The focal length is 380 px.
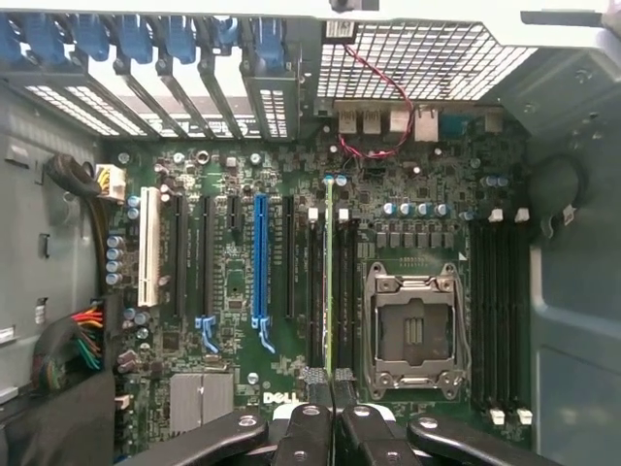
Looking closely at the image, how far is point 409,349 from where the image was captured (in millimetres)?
287

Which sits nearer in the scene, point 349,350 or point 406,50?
point 406,50

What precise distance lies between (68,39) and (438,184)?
0.821 ft

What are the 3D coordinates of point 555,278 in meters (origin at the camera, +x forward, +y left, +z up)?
(0.273, -0.177, -0.029)

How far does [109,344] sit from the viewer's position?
266 millimetres

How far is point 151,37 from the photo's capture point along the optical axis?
0.178 m

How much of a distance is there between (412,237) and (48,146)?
251 mm

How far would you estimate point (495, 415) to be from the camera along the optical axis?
10.77 inches

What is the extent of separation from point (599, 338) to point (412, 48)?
203mm

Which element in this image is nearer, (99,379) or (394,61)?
(394,61)

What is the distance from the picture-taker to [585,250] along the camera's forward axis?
0.797 ft

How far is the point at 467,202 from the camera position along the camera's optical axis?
297 millimetres

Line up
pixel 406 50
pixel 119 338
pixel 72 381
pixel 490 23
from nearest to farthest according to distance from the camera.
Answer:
pixel 490 23
pixel 406 50
pixel 72 381
pixel 119 338

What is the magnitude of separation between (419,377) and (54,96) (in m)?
0.298

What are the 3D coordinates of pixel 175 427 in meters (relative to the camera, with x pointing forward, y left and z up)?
(0.273, 0.097, -0.137)

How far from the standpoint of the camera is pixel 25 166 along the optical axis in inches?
8.33

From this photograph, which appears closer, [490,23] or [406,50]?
[490,23]

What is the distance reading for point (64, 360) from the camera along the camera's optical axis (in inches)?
9.65

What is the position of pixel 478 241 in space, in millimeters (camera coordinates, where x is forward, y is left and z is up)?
(294, -131, -3)

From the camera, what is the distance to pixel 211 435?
0.268 ft

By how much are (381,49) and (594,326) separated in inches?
8.23

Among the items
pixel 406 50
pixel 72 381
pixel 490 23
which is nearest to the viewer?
pixel 490 23

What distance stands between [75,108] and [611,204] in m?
0.323
